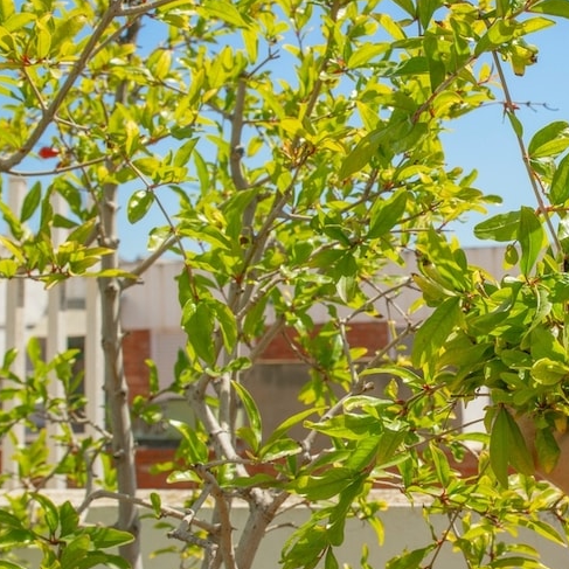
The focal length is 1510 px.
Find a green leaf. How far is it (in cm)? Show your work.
Pixel: (507, 448)
Opposite edges: (500, 406), (507, 485)
Apparent size = √((507 - 500)² + (485 - 406)²) = 79 px
Physical size ≈ 3.6 cm
Depth = focal length · physical size / apparent size = 1510 · 3.6 / 79 = 68.8 cm
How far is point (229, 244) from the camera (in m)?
0.86
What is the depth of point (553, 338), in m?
0.63
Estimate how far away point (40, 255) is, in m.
0.91
